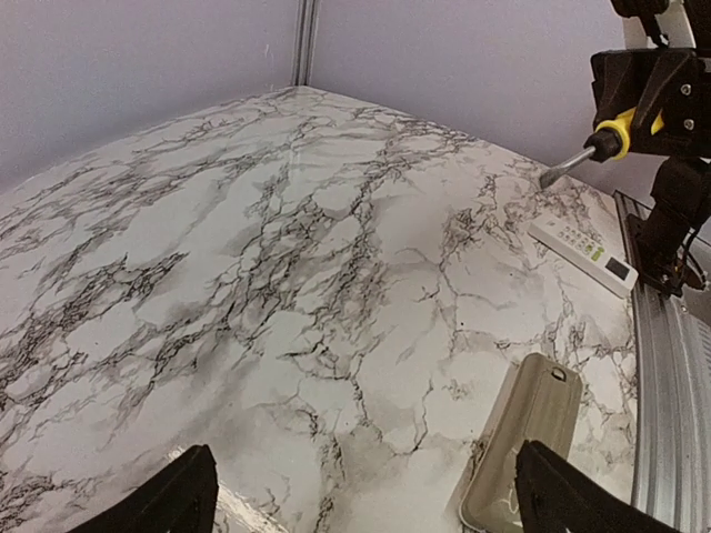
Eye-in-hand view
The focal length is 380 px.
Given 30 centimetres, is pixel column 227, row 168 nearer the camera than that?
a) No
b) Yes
a
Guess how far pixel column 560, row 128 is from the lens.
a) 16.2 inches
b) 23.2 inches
b
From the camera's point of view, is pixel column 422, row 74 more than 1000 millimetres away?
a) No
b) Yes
a
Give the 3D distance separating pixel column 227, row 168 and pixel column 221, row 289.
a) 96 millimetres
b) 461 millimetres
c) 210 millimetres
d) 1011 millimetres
c
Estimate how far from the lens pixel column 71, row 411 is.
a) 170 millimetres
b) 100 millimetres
a
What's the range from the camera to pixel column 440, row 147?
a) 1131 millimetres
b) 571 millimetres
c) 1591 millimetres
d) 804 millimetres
b
